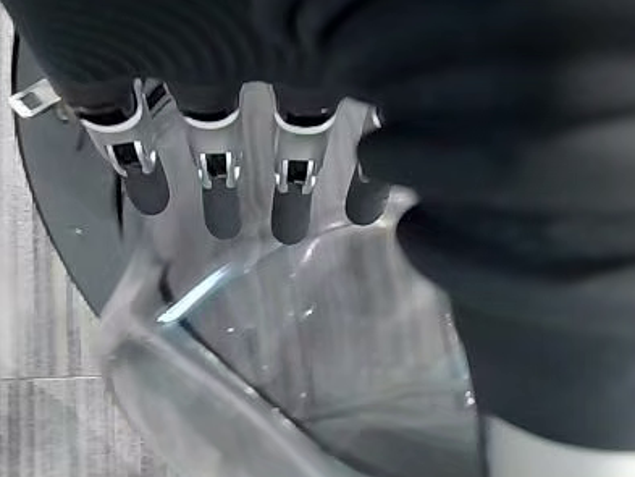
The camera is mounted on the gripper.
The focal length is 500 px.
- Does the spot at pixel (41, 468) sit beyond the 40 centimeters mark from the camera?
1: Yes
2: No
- 1
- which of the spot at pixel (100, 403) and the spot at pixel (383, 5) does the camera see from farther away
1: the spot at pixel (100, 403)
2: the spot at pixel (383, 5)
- 1
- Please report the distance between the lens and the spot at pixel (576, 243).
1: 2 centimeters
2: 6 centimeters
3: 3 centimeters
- 2
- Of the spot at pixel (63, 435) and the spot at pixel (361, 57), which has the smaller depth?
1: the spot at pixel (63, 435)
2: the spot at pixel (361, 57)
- 2
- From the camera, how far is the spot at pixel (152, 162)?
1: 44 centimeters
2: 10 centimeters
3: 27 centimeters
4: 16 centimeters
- 4
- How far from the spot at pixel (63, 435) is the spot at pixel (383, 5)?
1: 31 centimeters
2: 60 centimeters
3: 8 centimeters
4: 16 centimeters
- 2
